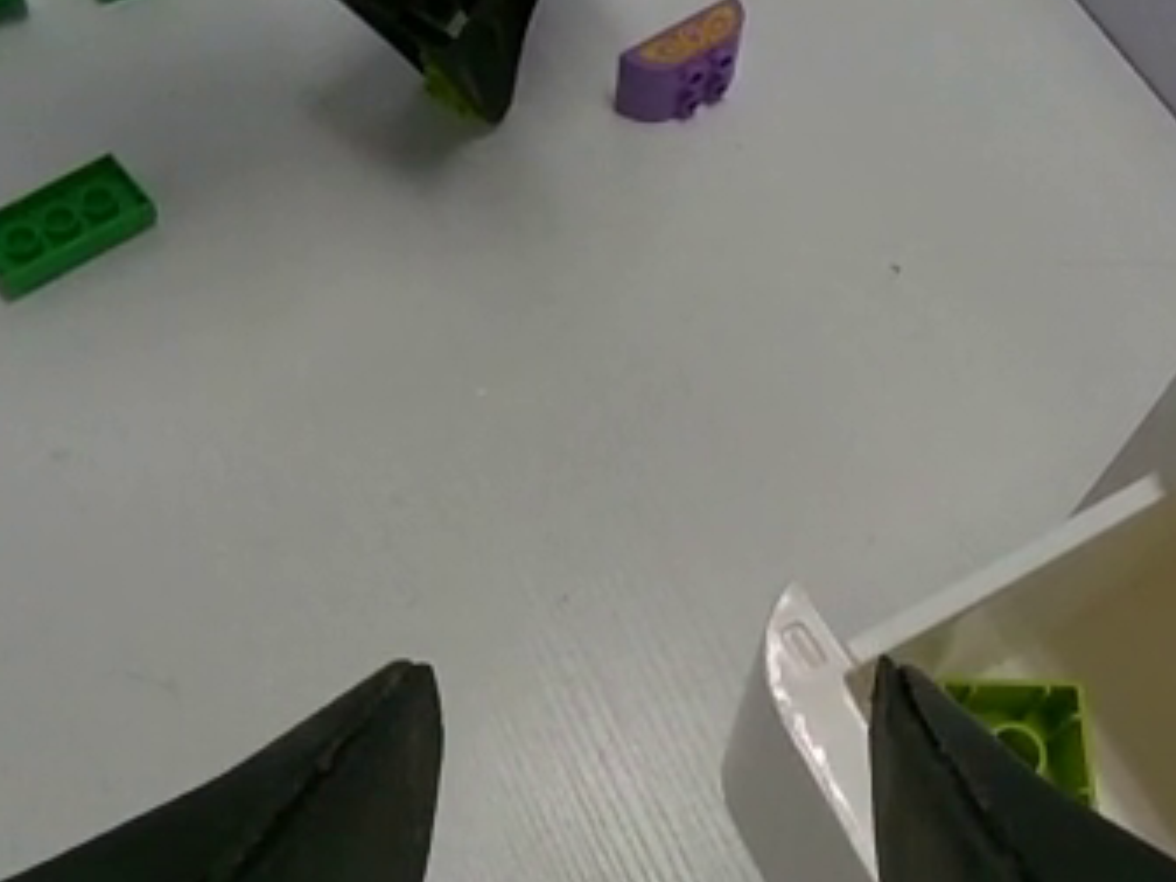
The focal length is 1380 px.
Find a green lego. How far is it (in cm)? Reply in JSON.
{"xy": [92, 208], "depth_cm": 52.5}
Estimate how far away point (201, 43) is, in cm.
58.2
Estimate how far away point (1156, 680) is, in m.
0.308
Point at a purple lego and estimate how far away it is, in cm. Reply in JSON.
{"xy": [677, 71], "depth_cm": 56.8}
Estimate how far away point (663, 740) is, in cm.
46.9
